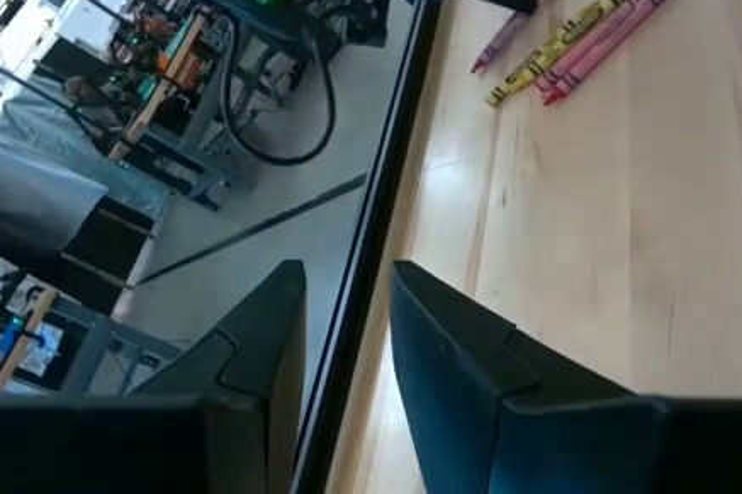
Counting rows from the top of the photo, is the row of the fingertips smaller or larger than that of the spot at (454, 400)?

smaller

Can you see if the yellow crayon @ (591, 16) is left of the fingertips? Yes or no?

no

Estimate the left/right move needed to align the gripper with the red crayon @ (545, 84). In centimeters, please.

14.5 centimeters to the right

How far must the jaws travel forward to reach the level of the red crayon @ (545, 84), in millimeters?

about 257 millimeters

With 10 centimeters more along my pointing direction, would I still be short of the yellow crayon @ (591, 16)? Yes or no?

yes

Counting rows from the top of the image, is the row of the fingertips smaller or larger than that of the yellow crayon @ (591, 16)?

larger

